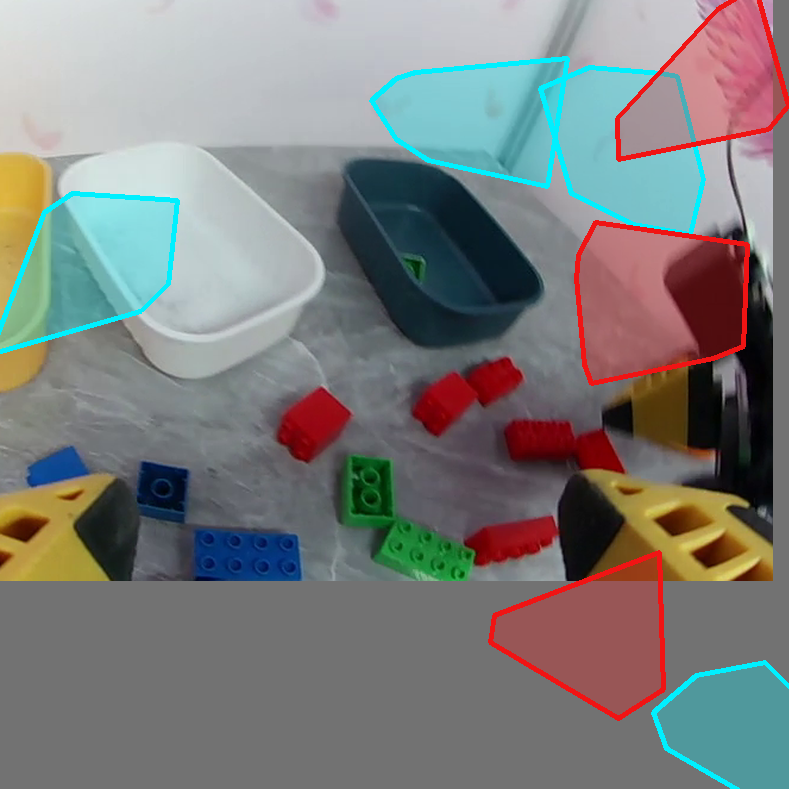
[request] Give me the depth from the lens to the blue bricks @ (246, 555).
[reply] ~25.2 centimeters
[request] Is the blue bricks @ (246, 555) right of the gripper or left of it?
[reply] left
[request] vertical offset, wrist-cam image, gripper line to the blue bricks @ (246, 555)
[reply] 18.5 centimeters down
